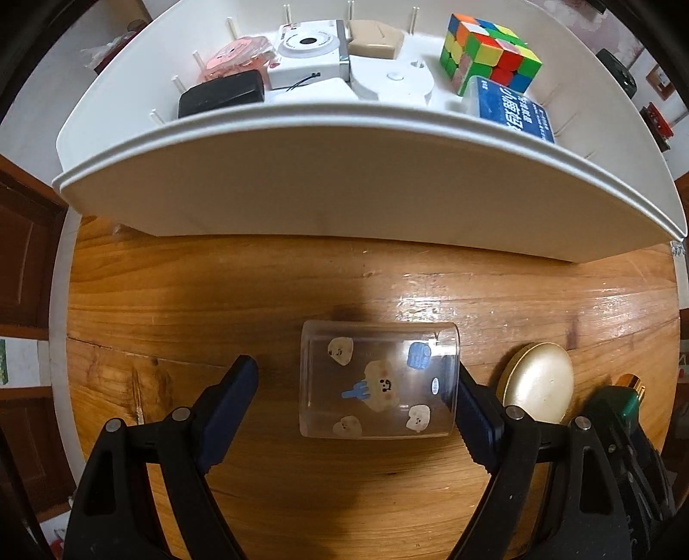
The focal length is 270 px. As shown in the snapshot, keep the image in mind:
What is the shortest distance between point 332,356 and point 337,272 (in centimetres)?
4.4

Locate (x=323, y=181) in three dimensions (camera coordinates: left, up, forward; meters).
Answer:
(0.007, 0.033, 0.077)

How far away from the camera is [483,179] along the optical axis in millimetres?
65

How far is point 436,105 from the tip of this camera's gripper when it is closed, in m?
0.174

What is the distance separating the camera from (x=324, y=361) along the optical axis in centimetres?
9.5

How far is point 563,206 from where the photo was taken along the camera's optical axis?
6.6cm

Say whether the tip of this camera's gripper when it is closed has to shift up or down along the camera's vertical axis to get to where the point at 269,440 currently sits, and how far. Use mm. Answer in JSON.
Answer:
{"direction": "down", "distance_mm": 40}

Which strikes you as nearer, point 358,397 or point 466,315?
point 358,397

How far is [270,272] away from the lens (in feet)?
0.410

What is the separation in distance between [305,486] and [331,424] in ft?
0.176

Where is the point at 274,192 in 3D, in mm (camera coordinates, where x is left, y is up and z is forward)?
(24, 32, 84)

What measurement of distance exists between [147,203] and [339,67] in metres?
0.151

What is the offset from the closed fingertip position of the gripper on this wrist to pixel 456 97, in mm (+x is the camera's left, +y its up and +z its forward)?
(-82, 176, 16)

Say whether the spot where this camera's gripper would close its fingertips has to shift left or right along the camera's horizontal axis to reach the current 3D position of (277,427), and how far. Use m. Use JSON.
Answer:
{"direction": "left", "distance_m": 0.033}

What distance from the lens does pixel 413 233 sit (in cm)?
11.2

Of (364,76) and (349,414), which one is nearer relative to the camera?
(349,414)

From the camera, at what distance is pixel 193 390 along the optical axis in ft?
0.376

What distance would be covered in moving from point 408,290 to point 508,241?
0.055 m

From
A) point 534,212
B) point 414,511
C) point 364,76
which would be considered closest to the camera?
point 534,212

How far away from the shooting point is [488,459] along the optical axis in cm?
6.0

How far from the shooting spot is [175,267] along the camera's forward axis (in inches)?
4.96

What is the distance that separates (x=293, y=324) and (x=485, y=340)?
0.311 feet

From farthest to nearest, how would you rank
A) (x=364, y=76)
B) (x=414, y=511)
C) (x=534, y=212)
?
(x=364, y=76) > (x=414, y=511) > (x=534, y=212)

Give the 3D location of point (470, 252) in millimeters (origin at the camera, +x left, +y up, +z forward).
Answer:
(-65, 19, 126)

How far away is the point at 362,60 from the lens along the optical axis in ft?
0.437

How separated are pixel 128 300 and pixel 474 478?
0.228 m
